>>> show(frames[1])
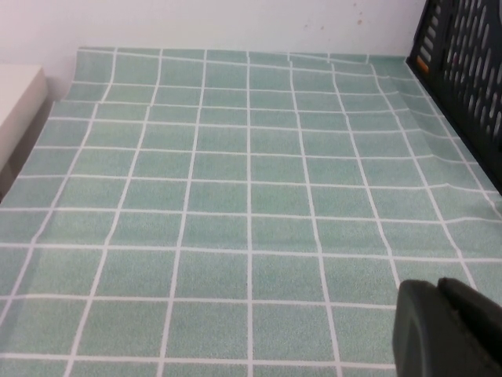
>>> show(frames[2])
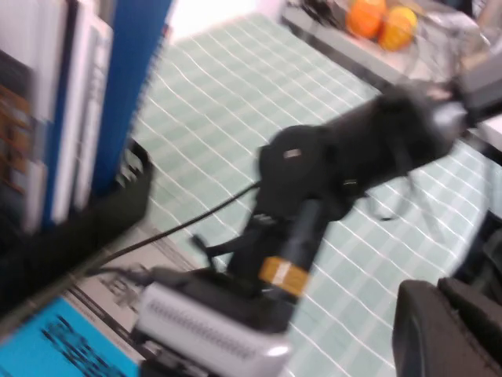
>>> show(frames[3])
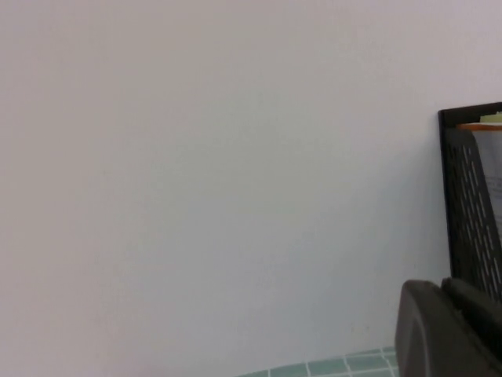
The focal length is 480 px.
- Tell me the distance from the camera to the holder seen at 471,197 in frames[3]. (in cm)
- 53.1 cm
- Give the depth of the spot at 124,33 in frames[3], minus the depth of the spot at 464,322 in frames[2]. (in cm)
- 43.2 cm
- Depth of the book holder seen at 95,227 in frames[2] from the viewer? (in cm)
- 51.0 cm
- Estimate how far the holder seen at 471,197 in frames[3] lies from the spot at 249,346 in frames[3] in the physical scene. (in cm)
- 31.9 cm
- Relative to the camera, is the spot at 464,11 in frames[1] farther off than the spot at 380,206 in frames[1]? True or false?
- true
